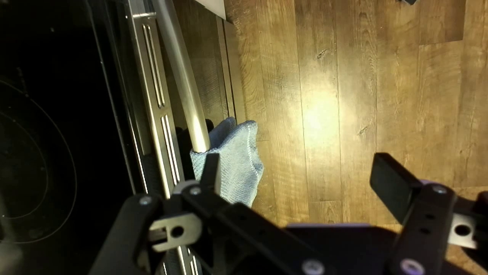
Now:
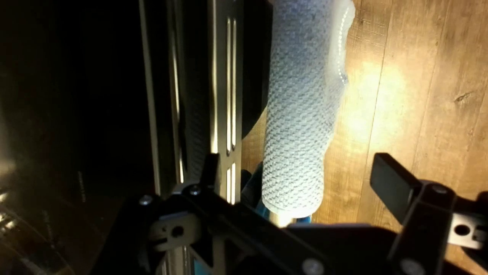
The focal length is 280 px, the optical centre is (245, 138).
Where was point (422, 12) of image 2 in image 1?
[321, 75]
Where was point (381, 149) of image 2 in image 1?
[316, 177]
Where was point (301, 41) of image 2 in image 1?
hidden
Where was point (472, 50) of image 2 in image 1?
[361, 98]
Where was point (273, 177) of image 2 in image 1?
hidden
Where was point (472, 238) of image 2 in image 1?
on the gripper
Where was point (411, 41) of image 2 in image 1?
[319, 96]
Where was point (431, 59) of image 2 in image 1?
[335, 107]
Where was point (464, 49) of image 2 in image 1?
[356, 97]
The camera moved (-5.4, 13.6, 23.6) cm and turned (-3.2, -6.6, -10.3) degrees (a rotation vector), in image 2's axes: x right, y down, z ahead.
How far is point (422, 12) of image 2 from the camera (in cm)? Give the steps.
In image 1: (321, 75)
Lens distortion: small
Without the rotation = (321, 75) rotated by (3.2, 6.6, 10.3) degrees = (370, 74)
Disparity in y = 74 − 12 = 62 px
Pixels from centre = 74 − 138 = -64 px
Depth = (focal length × move down − pixels from centre × move ahead) / disparity = (280 × 13.6 − (-64) × 23.6) / 62 = (3808 − (-1510.4)) / 62 = 5318.4 / 62 = 85.8 cm
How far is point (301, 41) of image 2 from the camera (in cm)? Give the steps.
In image 1: hidden, so can't triangulate
Depth by eye ≈ 18.3 cm
